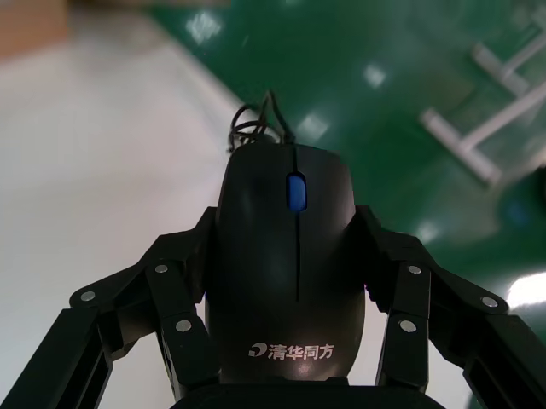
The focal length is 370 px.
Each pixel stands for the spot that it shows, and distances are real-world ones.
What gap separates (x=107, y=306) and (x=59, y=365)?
0.86 inches

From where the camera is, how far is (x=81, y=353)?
0.267 feet

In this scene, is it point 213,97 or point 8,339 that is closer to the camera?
point 8,339

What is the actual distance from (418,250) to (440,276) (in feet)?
0.04

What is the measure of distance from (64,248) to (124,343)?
21.5 centimetres

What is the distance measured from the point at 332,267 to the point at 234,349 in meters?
0.04

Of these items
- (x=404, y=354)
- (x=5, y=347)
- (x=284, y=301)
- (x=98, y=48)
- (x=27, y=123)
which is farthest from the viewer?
(x=98, y=48)

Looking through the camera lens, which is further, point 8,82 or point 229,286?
point 8,82

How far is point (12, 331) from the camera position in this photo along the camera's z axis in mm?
241

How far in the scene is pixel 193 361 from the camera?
3.10 inches

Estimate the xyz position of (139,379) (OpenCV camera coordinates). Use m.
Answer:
(-0.095, 0.125, 0.260)

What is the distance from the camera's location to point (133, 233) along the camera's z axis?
1.043 ft

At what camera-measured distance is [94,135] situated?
35.1cm

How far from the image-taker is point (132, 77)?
0.41 metres

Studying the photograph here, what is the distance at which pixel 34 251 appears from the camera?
0.27 metres

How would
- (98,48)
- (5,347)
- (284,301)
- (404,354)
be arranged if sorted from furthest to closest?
(98,48), (5,347), (284,301), (404,354)

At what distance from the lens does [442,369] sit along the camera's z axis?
382 millimetres

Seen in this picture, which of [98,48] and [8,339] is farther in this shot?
[98,48]

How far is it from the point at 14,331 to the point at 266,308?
0.21 metres

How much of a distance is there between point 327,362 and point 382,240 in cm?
4.6

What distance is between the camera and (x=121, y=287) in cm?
10.5

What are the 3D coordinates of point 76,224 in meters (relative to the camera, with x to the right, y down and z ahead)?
(-0.160, 0.016, 0.299)

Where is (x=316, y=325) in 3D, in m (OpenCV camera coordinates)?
(0.014, 0.040, 0.124)
